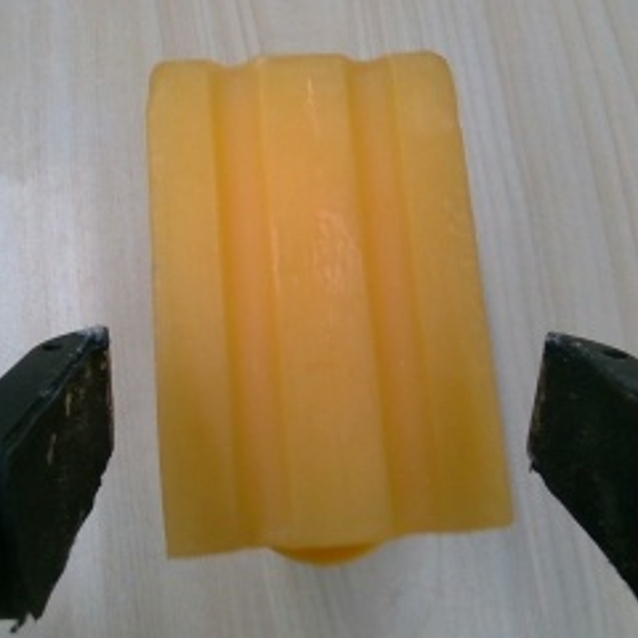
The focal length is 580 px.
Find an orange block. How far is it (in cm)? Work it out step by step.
Pixel: (325, 299)
Edges: (154, 317), (481, 300)
Size in pixels = √((481 - 154)² + (317 - 300)²) = 327 px
Actual size ≈ 7.0 cm
Distance = focal length · actual size / size in pixels = 580 · 7.0 / 327 = 12.4 cm
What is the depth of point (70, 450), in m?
0.079
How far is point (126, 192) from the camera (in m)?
0.215
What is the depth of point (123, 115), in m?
0.219
